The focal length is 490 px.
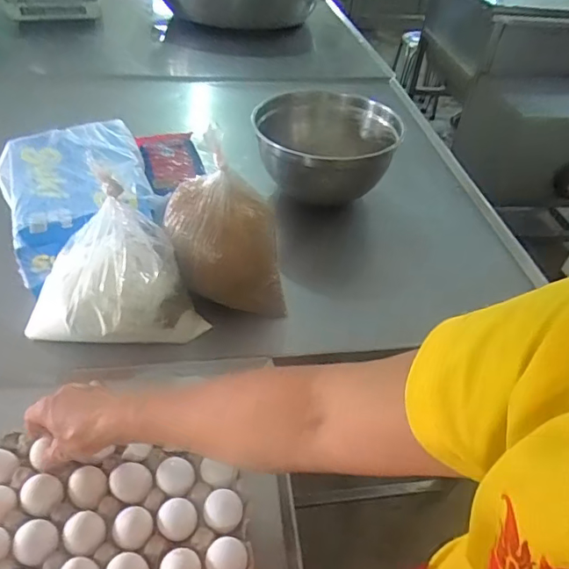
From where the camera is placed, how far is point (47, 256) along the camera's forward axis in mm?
776

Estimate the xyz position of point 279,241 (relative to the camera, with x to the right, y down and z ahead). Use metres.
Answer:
(-0.009, -0.080, 0.925)

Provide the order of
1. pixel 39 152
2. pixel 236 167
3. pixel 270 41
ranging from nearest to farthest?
pixel 39 152 < pixel 236 167 < pixel 270 41

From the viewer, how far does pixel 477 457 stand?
26.8 cm

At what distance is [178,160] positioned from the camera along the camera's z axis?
1086 mm

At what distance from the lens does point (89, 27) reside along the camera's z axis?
174.7cm

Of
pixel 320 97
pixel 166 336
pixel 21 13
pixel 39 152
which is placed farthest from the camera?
pixel 21 13

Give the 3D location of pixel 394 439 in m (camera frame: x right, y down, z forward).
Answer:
(0.071, 0.100, 0.317)

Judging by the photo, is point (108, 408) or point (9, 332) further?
point (9, 332)

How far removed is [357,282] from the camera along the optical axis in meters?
0.951

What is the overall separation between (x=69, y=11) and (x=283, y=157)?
4.237 feet

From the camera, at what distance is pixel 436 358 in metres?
0.302

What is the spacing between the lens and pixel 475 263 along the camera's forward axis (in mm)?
989

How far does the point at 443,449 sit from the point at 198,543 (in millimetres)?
347

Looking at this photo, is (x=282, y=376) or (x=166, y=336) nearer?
(x=282, y=376)

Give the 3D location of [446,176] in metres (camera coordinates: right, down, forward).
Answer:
(0.379, -0.252, 1.149)

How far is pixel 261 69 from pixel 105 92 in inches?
19.83

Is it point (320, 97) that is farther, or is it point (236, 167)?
point (236, 167)

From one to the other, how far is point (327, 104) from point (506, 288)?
22.80 inches

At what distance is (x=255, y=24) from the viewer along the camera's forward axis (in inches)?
73.95

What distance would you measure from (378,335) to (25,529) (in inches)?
25.87

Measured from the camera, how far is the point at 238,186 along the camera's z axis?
76.4 cm

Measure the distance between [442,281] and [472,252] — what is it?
10.1 cm
